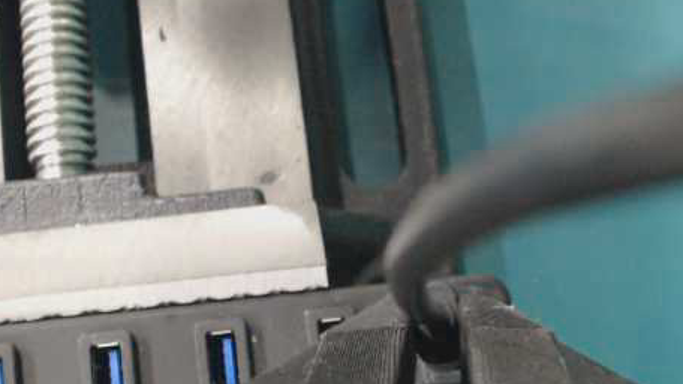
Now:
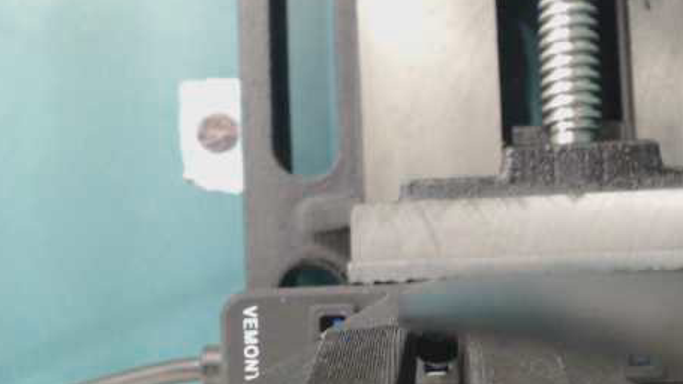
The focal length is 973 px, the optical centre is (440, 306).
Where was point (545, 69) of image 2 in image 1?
[29, 101]
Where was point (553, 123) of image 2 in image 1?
[38, 159]
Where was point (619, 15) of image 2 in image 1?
[143, 50]
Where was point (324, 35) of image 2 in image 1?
out of view
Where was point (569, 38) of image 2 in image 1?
[54, 68]
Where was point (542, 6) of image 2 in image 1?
[25, 36]
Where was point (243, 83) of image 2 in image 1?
out of view
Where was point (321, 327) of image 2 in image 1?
out of view
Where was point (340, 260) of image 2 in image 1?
out of view
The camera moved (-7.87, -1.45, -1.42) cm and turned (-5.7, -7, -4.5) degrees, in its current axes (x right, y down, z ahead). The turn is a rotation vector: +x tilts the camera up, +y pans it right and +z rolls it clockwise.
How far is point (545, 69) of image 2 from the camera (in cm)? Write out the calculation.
In image 1: (29, 101)
Lens distortion: small
Corrected for the turn = (29, 101) rotated by (5.7, 7, 4.5) degrees = (174, -19)
Parallax in x = 174 - 545 = -371 px
Pixels from centre = 174 - 440 = -266 px
Depth = (focal length · move right - pixels from centre · move ahead) / parallax = (973 · (-7.87) - (-266) · (-1.42)) / (-371) = (-7657.51 - 377.72) / (-371) = -8035.23 / (-371) = 21.7 cm
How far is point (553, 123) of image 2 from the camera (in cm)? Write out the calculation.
In image 1: (38, 159)
Lens distortion: small
Corrected for the turn = (38, 159) rotated by (5.7, 7, 4.5) degrees = (180, 40)
Parallax in x = 180 - 553 = -373 px
Pixels from centre = 180 - 440 = -260 px
Depth = (focal length · move right - pixels from centre · move ahead) / parallax = (973 · (-7.87) - (-260) · (-1.42)) / (-373) = (-7657.51 - 369.2) / (-373) = -8026.71 / (-373) = 21.5 cm
